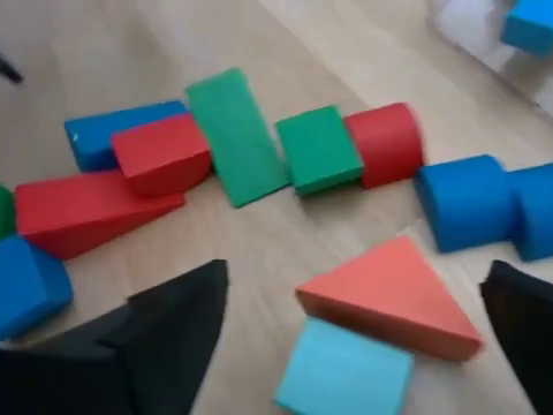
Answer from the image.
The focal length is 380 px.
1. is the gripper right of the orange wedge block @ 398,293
No.
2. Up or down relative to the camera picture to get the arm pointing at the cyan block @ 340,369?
down
